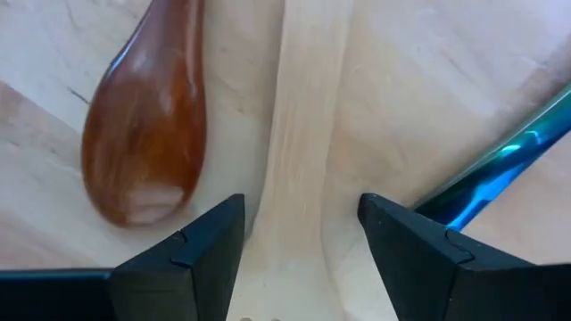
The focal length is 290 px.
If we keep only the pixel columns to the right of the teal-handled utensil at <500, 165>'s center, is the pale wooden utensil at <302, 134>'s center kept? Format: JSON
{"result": "no"}
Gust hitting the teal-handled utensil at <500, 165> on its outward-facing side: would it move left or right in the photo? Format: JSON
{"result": "left"}
